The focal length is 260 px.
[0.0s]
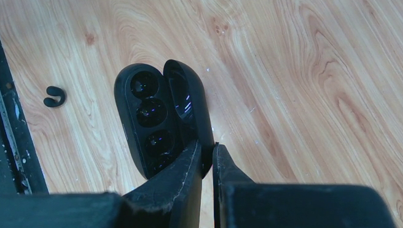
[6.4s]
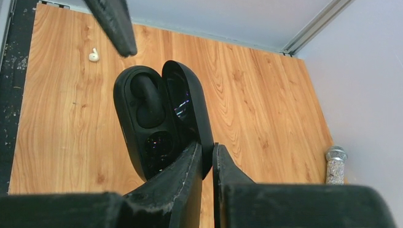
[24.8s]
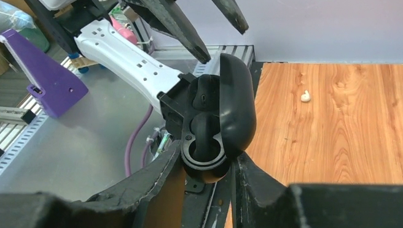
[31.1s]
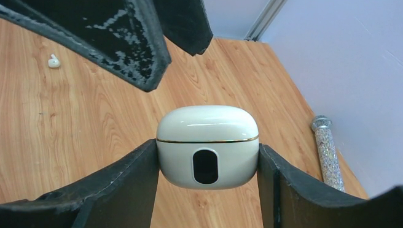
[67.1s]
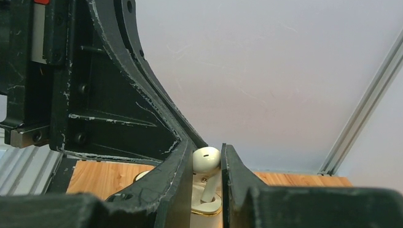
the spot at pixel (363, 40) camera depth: 59 centimetres.
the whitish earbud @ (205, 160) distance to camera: 14 centimetres.
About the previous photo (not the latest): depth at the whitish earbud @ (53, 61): 47 centimetres.
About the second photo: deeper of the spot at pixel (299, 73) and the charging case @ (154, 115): The spot at pixel (299, 73).
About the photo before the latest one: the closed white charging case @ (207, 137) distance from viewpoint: 13 centimetres.
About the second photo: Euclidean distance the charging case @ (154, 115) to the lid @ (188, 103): 2 centimetres.
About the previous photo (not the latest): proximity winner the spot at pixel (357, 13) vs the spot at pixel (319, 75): The spot at pixel (357, 13).
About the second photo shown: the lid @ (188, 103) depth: 13 centimetres.
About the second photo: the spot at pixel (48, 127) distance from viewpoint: 43 centimetres.
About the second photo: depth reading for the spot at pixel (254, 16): 71 centimetres.
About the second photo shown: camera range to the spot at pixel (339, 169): 60 centimetres.
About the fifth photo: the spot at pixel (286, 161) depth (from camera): 74 centimetres.
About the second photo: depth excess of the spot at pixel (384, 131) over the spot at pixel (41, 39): 9 centimetres.
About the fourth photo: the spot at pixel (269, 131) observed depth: 60 centimetres.
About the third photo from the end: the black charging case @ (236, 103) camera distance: 12 centimetres.
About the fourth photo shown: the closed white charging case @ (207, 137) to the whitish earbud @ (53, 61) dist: 44 centimetres.
